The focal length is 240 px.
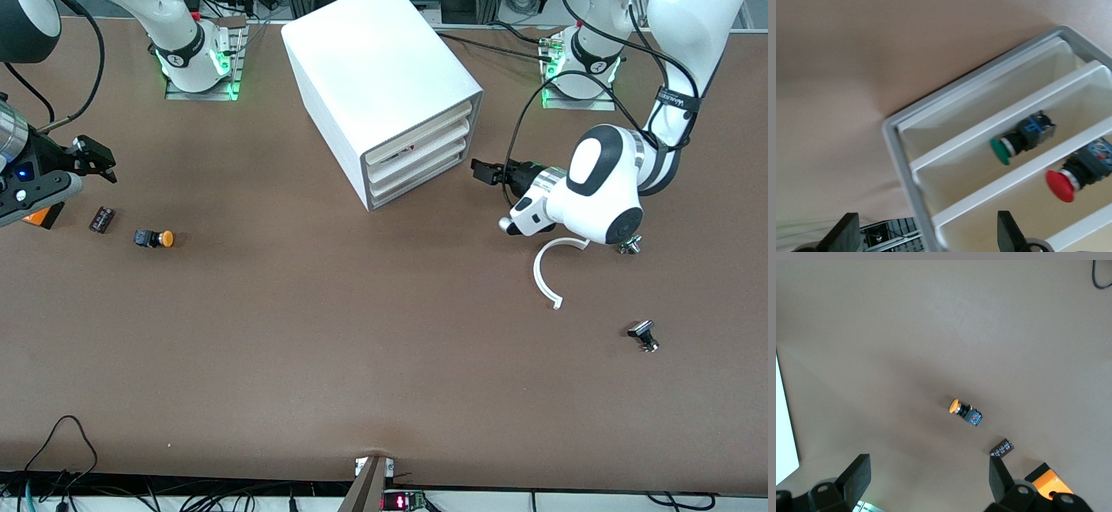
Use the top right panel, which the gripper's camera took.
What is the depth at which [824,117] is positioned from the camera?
0.287 metres

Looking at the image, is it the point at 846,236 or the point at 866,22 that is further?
the point at 866,22

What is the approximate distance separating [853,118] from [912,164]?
0.101 meters

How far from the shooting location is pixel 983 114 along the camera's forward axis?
34.0 centimetres

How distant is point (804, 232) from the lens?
1.679 ft

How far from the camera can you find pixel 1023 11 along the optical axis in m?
0.282

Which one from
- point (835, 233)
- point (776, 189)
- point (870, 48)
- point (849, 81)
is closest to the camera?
point (835, 233)

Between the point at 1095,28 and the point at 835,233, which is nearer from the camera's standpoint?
the point at 835,233

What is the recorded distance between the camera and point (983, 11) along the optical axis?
10.21 inches

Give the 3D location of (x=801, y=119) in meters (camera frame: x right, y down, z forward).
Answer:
(-0.165, -0.007, 0.274)

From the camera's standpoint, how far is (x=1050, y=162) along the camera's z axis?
0.240 meters

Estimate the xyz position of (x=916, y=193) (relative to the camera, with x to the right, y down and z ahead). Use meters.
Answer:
(-0.030, 0.075, 0.261)

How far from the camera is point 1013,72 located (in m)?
0.315

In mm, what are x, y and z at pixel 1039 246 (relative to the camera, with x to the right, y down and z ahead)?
(42, 53, 104)

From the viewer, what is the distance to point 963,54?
0.976ft

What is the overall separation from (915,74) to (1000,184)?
0.523 ft

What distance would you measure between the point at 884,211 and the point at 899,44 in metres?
0.477

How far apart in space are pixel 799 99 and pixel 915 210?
17.0 cm

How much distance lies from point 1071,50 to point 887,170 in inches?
13.95

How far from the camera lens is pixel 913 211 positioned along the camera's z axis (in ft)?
0.828

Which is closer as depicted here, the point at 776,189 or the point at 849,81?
the point at 849,81

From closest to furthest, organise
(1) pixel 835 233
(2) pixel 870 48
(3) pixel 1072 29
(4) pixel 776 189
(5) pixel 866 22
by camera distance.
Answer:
(1) pixel 835 233 < (5) pixel 866 22 < (2) pixel 870 48 < (3) pixel 1072 29 < (4) pixel 776 189

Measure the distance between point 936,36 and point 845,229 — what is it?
207 millimetres
